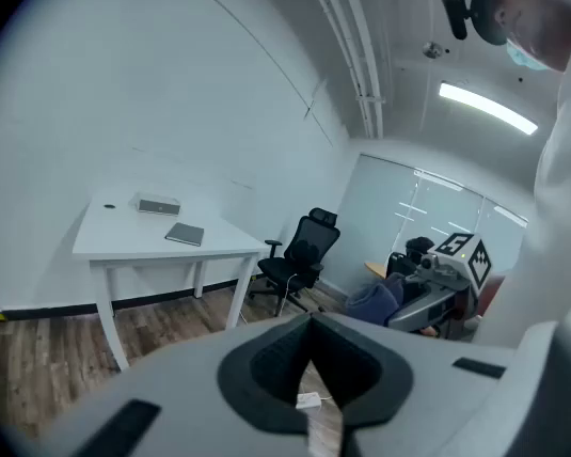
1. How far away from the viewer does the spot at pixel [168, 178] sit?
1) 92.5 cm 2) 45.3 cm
1
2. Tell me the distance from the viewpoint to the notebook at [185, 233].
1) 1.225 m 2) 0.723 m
2
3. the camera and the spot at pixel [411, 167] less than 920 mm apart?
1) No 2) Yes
1
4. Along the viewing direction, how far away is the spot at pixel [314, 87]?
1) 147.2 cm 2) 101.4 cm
1
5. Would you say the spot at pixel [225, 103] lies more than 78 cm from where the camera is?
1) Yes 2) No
1
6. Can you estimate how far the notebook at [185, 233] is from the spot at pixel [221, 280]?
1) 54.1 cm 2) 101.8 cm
2
